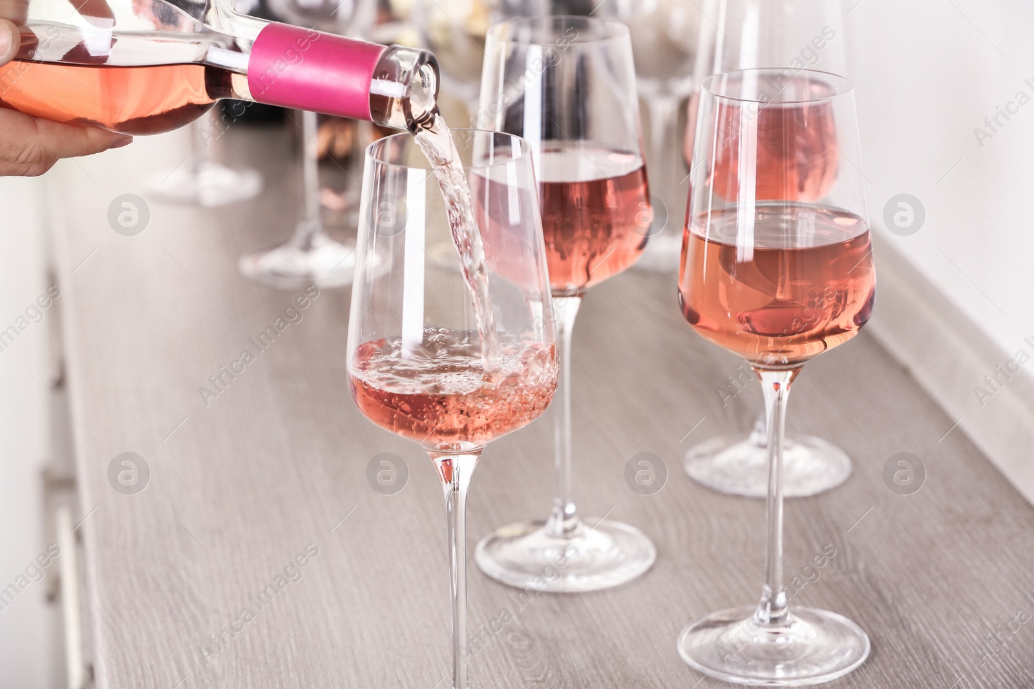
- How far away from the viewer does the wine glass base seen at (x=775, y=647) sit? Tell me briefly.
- Roughly 72.9 cm from the viewpoint.
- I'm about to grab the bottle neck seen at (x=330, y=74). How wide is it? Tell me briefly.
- About 2.7 cm, judging by the image.
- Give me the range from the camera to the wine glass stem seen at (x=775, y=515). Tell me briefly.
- Roughly 72.7 cm from the viewpoint.
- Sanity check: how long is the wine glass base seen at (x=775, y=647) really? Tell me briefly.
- I make the wine glass base seen at (x=775, y=647) about 7.5 cm.
